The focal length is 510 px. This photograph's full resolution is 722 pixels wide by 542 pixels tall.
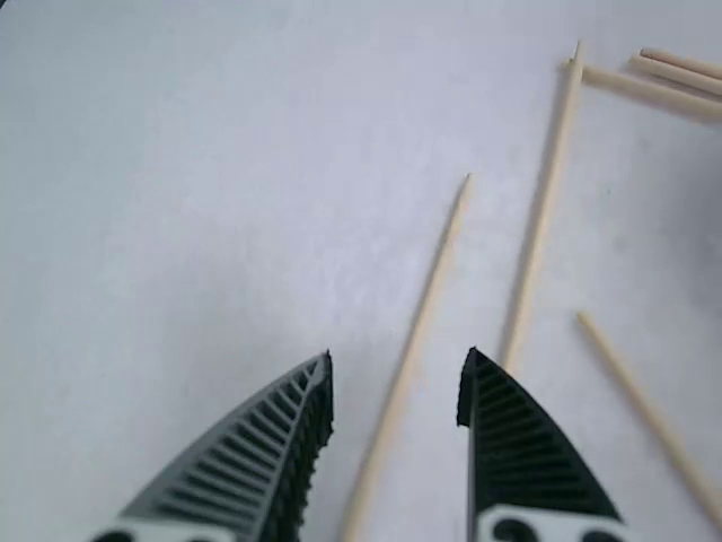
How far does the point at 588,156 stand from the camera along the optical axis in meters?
0.218

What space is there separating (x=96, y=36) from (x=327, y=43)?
19.6 cm

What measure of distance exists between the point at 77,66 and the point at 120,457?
29.0 cm

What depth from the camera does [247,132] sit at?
0.283 meters

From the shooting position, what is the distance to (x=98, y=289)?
25.7 cm

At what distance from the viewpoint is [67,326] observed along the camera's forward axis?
25.0cm

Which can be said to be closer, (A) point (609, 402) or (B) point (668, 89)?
(A) point (609, 402)

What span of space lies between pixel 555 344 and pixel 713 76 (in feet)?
0.469

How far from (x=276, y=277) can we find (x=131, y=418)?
0.279 feet

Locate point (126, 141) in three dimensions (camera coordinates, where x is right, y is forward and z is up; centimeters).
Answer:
(-14.1, 30.7, 7.8)

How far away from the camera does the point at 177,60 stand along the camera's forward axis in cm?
33.3

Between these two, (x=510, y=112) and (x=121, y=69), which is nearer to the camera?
(x=510, y=112)

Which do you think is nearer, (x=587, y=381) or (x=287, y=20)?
(x=587, y=381)

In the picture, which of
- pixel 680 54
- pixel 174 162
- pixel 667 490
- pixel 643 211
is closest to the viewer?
pixel 667 490

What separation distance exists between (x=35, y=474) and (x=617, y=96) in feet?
0.990

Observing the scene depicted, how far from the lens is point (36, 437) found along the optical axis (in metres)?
0.225

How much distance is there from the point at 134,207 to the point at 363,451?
7.28 inches

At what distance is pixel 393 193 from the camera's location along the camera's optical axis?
0.236 metres

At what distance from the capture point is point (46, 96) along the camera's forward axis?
357mm

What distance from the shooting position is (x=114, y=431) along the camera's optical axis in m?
0.216

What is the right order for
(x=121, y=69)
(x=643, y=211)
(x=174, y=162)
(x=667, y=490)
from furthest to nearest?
(x=121, y=69) → (x=174, y=162) → (x=643, y=211) → (x=667, y=490)

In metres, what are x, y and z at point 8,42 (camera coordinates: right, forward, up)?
(-0.289, 0.413, 0.188)

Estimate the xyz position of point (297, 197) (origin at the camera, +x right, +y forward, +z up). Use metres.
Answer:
(-0.032, 0.251, 0.037)
